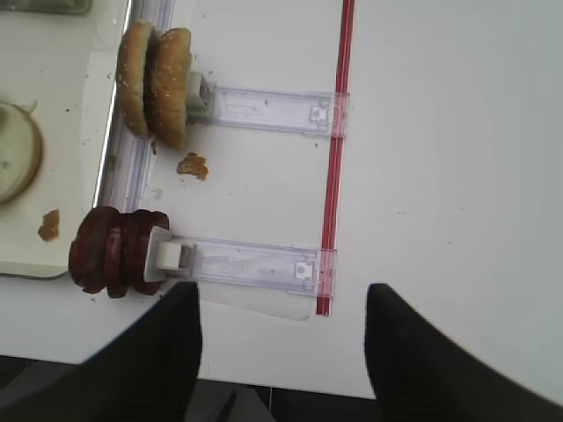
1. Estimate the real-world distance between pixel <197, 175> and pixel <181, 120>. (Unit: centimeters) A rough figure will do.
Approximately 7 centimeters
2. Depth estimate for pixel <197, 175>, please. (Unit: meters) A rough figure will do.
Approximately 0.36 meters
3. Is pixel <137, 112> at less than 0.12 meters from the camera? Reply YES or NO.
NO
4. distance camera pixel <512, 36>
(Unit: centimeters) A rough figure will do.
Approximately 38 centimeters
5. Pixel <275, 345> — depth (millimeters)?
Approximately 335 millimeters
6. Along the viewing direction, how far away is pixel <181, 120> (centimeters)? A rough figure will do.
Approximately 30 centimeters
